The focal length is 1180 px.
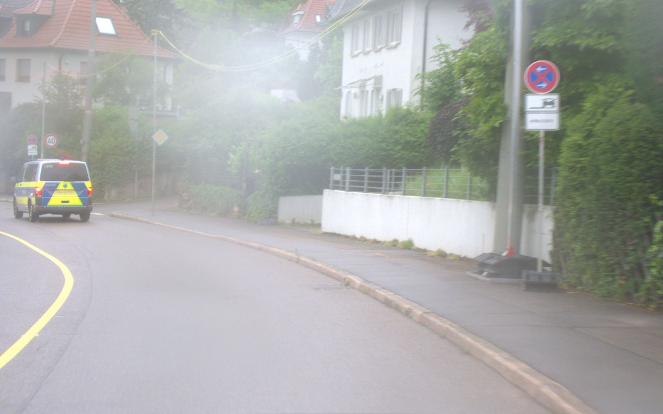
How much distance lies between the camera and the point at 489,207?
63.7ft

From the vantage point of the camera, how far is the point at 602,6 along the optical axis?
15713 millimetres

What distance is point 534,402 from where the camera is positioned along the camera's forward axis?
8111 mm

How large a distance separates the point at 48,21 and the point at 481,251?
57.4m

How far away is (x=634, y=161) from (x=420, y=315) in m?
3.06

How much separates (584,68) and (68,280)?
8158 mm

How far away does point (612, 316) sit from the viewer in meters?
12.1

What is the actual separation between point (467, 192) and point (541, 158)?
4195 millimetres

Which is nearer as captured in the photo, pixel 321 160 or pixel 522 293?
pixel 522 293

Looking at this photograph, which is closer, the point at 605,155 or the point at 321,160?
the point at 605,155

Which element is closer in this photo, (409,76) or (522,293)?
(522,293)

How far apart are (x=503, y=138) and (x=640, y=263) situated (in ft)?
14.3

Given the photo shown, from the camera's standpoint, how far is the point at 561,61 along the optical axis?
17465 mm

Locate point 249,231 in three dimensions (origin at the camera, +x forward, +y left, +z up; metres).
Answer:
(30.53, 2.05, -0.74)

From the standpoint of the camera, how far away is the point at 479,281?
15585 millimetres

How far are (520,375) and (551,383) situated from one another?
566 mm

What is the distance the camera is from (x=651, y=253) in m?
13.1

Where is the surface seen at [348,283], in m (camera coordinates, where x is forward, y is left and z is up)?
(16.27, -0.26, -1.10)

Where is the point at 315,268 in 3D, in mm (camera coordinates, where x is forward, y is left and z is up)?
(19389, 231, -1068)

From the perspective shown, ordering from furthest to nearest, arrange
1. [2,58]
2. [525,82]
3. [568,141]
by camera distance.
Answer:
[2,58] > [568,141] > [525,82]

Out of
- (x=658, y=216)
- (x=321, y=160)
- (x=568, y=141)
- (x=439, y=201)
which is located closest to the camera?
(x=658, y=216)

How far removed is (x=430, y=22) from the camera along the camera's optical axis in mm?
39258

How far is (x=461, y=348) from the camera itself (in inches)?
410
